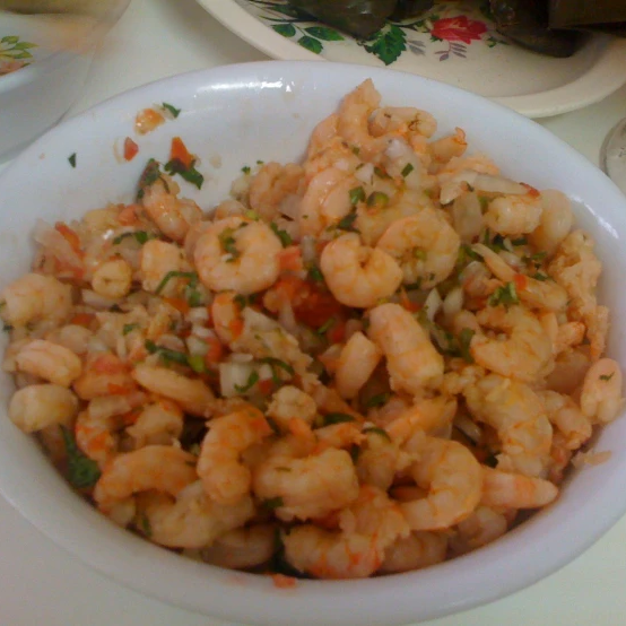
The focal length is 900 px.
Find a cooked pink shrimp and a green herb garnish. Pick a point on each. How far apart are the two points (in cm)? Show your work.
Cooked pink shrimp: at (348, 541), depth ≈ 25.6 cm
Green herb garnish: at (78, 463), depth ≈ 27.6 cm
Gap in the image plane ≈ 8.4 cm
Depth gap = 27.6 - 25.6 = 2.0 cm
Total distance = √(gap in the image plane² + depth gap²) = √(8.4² + 2.0²) = 8.6 cm
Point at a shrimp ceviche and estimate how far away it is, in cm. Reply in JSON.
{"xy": [316, 351], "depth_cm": 30.8}
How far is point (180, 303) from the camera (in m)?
0.31
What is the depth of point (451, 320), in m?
0.31
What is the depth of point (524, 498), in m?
0.27
